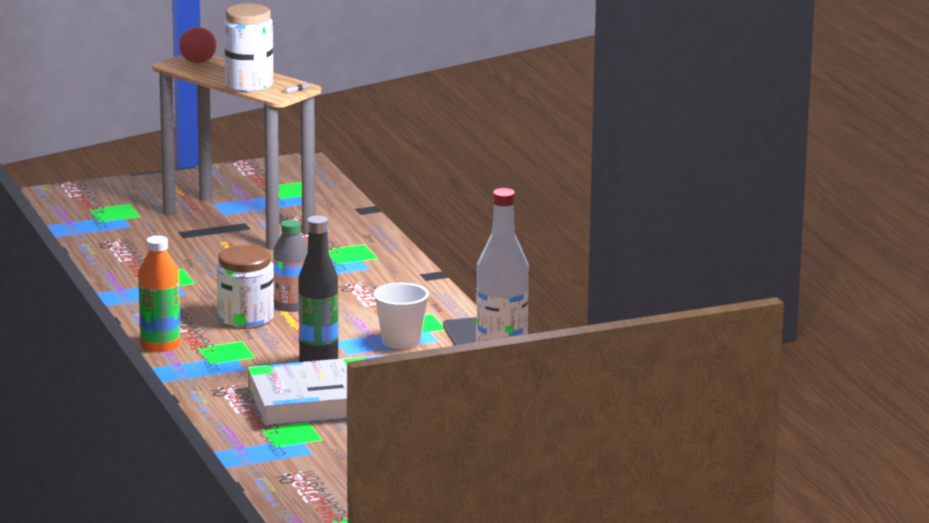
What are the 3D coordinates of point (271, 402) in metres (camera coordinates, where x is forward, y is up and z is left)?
(4.649, -0.204, 0.280)

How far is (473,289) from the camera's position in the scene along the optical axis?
7.453 metres

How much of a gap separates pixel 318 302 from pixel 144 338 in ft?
0.957

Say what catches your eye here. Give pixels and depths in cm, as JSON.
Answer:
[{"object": "cup", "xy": [400, 314], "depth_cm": 487.9}]

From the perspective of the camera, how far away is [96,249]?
527.5cm

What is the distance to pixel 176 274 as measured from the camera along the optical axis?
486.3 cm

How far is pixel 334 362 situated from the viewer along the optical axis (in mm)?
4782

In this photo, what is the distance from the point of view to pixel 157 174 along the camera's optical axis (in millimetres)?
5600

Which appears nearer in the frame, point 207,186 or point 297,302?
point 297,302

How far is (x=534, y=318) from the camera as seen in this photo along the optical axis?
729.8 centimetres

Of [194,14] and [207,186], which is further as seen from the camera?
[194,14]

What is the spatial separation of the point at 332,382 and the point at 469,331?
31.9 cm

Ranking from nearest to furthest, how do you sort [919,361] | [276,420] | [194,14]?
1. [276,420]
2. [194,14]
3. [919,361]

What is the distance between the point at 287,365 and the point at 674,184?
2291mm

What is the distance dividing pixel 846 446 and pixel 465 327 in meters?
1.914

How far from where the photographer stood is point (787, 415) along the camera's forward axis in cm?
682.8

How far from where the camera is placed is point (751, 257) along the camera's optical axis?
706.4 cm

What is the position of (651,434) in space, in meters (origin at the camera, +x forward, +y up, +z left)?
(4.054, -0.218, -0.236)
